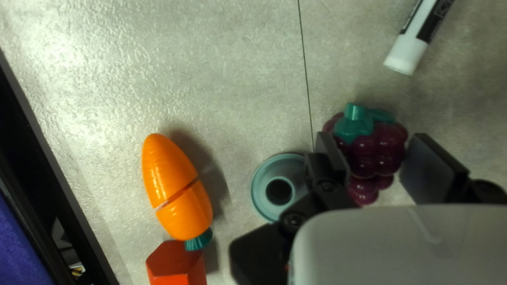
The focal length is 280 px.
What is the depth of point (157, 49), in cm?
16.6
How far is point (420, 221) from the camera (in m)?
0.08
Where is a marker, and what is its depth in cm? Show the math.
Pixel: (412, 47)
Edges: (404, 24), (431, 39)
Span in the image = √((431 - 404)² + (39 - 24)²) = 31 px
Actual span ≈ 1.7 cm
Distance from the camera = focal length · actual span / span in the image = 280 · 1.7 / 31 = 15.4 cm
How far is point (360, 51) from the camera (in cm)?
17.7
